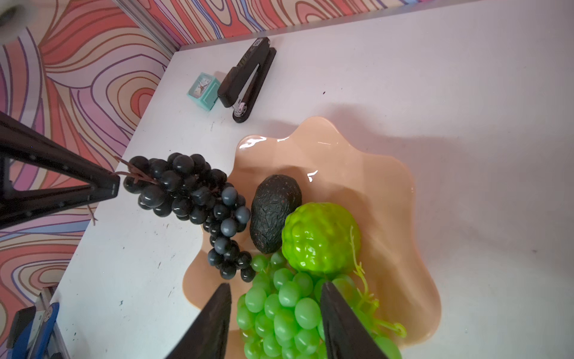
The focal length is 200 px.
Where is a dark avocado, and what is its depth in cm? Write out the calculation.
Position in the image: (278, 193)
Endpoints: (255, 245), (289, 176)
Size in pixels = sqrt((289 - 255)^2 + (245 - 176)^2) = 77 px
True size ≈ 8.3 cm
Distance = focal length * true size / size in pixels = 200 * 8.3 / 77 = 21.6 cm
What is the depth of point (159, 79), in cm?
64.6
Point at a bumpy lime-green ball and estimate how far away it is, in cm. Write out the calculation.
Position in the image: (320, 226)
Endpoints: (282, 236), (359, 240)
Size in pixels = sqrt((359 - 282)^2 + (240 - 236)^2) = 77 px
True size ≈ 6.9 cm
Distance = focal length * true size / size in pixels = 200 * 6.9 / 77 = 17.9 cm
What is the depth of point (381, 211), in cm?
18.7
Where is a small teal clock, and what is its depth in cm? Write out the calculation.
Position in the image: (202, 92)
Endpoints: (197, 103), (214, 77)
Size in pixels = sqrt((214 - 197)^2 + (103 - 77)^2) = 31 px
True size ≈ 6.1 cm
Distance = focal length * true size / size in pixels = 200 * 6.1 / 31 = 39.4 cm
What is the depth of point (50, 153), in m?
0.13
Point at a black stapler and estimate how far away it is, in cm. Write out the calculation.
Position in the image: (238, 92)
Endpoints: (232, 106), (261, 37)
Size in pixels = sqrt((261 - 232)^2 + (106 - 37)^2) = 75 px
True size ≈ 13.7 cm
Distance = focal length * true size / size in pixels = 200 * 13.7 / 75 = 36.5 cm
